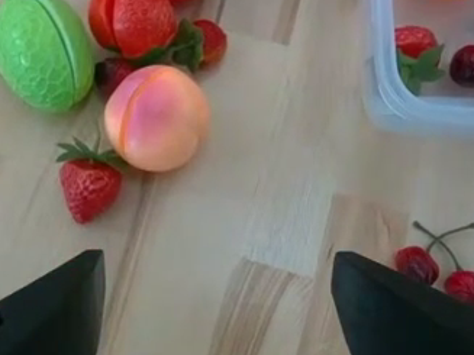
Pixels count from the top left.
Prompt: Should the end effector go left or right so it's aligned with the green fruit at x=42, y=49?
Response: Left.

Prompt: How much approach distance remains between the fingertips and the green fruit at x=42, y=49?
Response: Approx. 14.6 cm.

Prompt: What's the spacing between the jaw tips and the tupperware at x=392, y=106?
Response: Approx. 14.2 cm.

